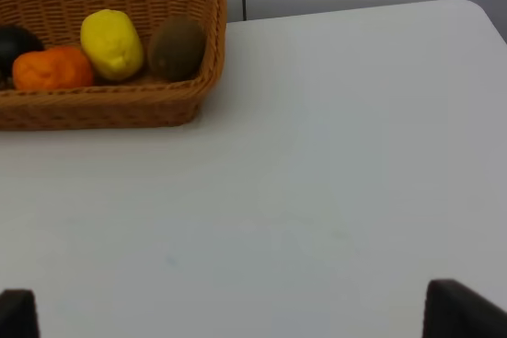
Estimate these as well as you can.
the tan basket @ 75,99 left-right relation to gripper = Left
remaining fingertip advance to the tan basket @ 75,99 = 37.7 centimetres
